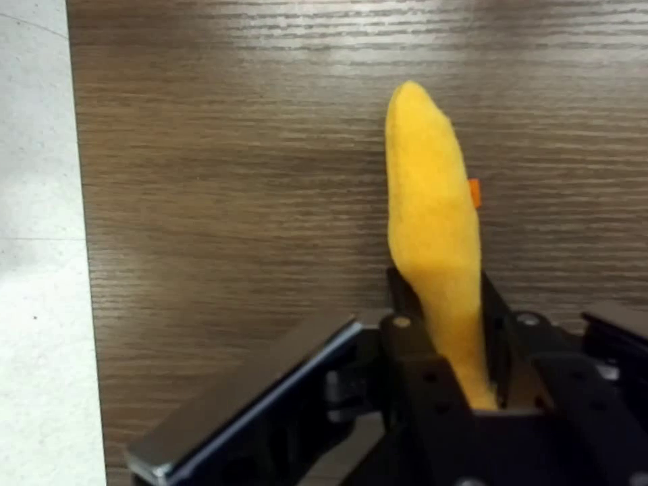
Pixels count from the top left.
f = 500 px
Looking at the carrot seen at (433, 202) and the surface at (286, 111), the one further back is the surface at (286, 111).
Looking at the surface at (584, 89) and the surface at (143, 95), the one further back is the surface at (143, 95).
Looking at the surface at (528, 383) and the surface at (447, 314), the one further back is the surface at (447, 314).
